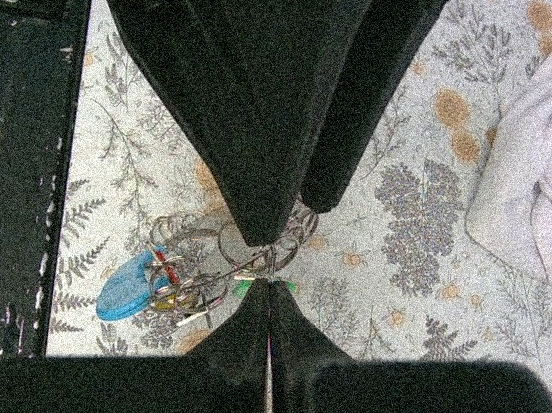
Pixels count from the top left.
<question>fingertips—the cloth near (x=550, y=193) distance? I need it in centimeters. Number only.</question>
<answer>34.9</answer>
